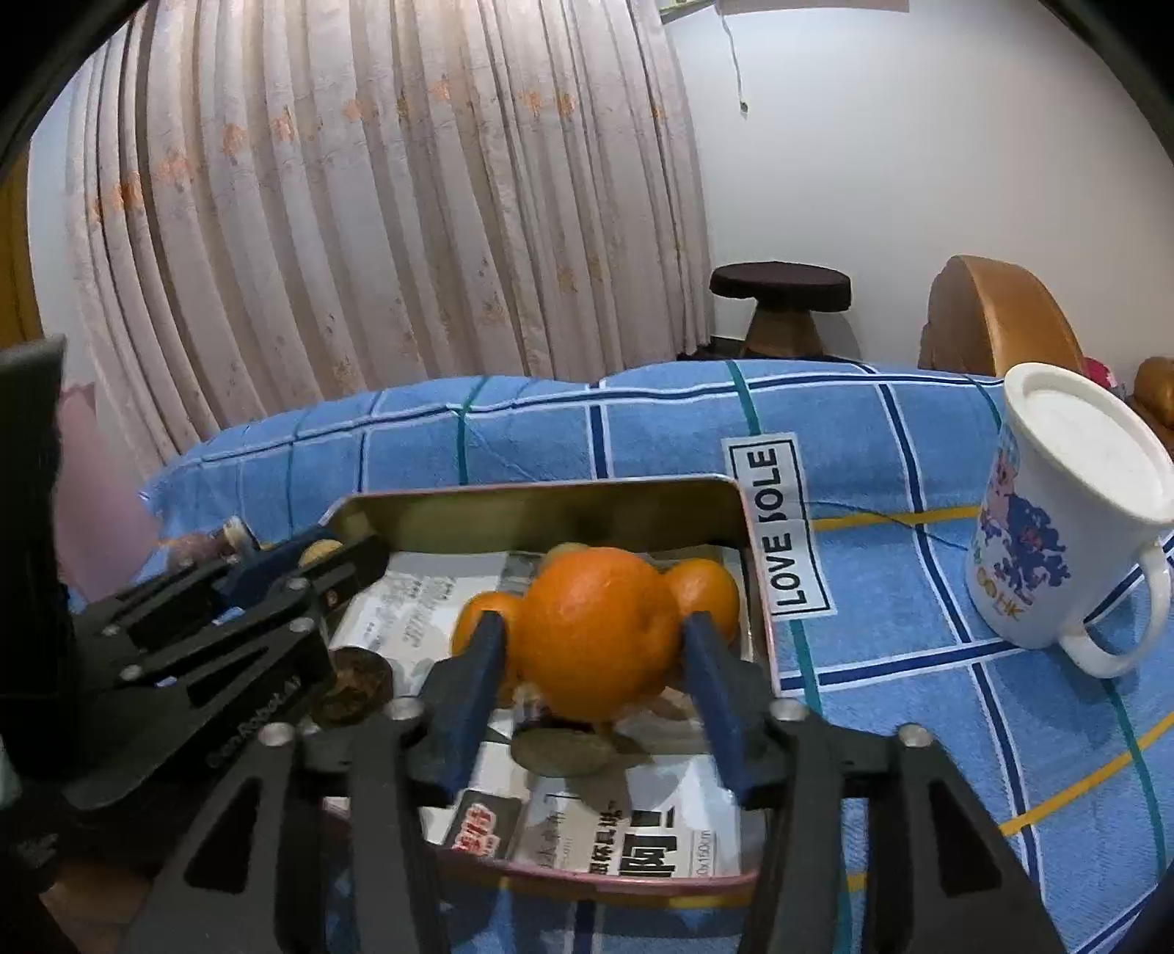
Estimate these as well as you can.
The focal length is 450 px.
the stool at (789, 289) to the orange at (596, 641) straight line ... 176.5 centimetres.
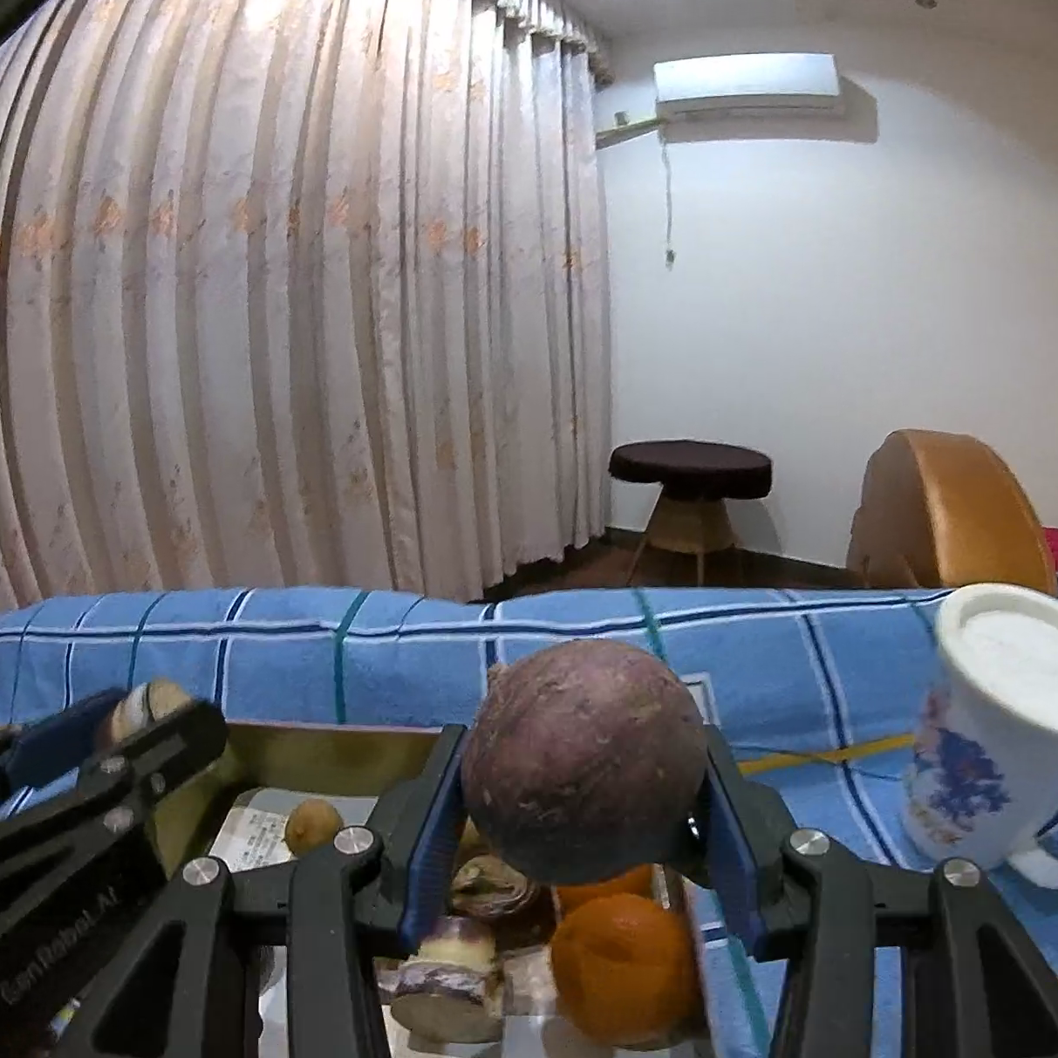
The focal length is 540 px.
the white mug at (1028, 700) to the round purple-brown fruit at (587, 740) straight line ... 15.4 centimetres.
